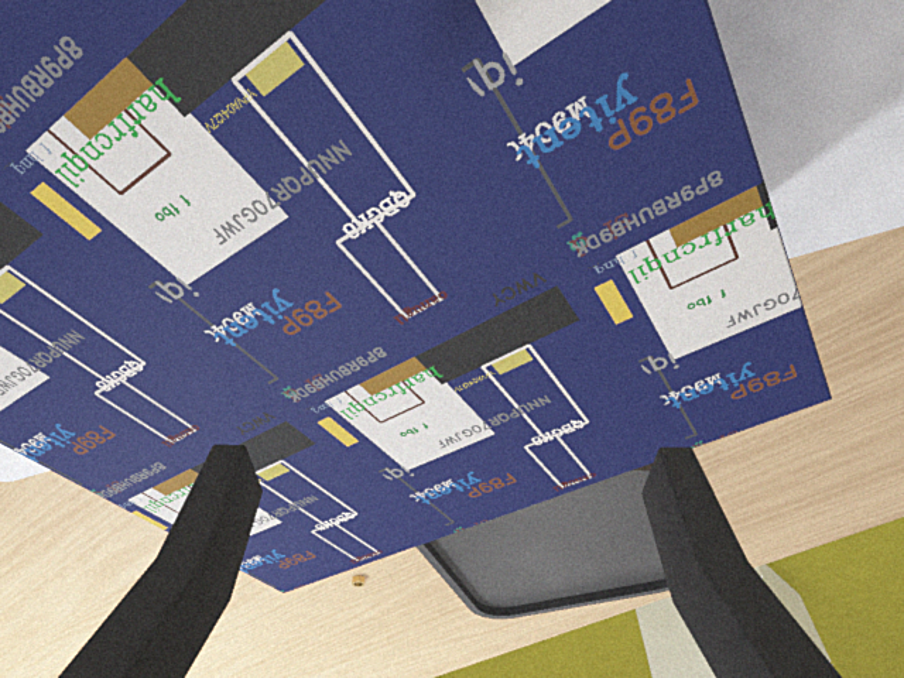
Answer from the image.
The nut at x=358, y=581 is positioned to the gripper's left.
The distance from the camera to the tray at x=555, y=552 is 420 mm.
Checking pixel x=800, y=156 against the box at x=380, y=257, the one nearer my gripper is the box at x=380, y=257.
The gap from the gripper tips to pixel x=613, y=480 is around 278 mm.
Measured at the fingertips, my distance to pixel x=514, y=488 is 96 mm.
